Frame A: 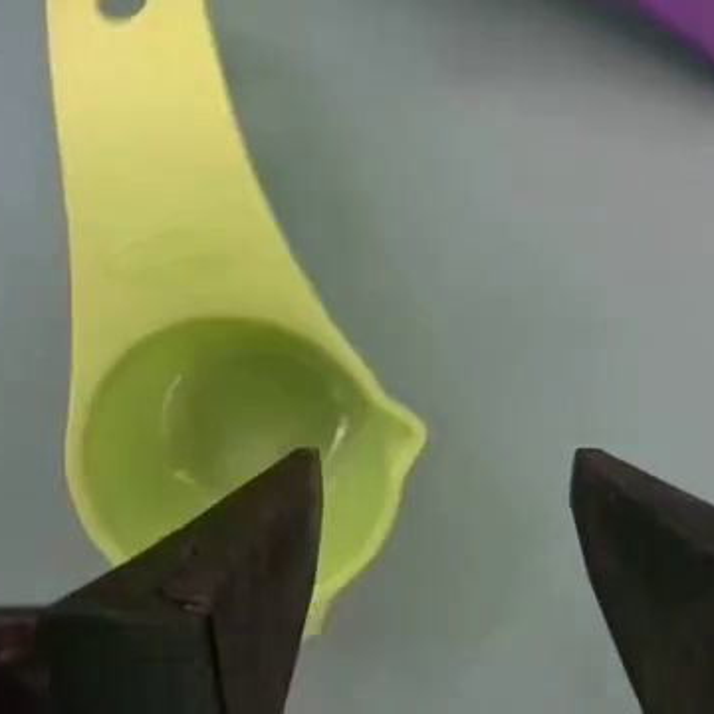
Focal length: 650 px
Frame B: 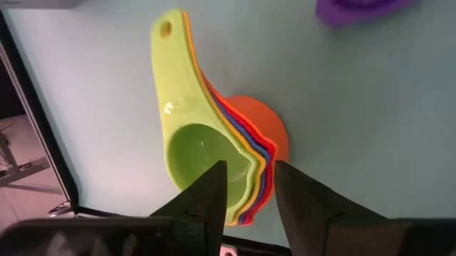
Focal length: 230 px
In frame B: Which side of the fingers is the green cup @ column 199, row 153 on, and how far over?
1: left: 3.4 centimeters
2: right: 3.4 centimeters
1
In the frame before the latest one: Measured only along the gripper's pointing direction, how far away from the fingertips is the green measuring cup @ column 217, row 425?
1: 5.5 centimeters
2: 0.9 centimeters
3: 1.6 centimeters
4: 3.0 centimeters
1
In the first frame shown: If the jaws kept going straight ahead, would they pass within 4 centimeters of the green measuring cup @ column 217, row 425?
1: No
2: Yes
1
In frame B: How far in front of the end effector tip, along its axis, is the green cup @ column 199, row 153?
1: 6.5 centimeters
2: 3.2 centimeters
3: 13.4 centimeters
1
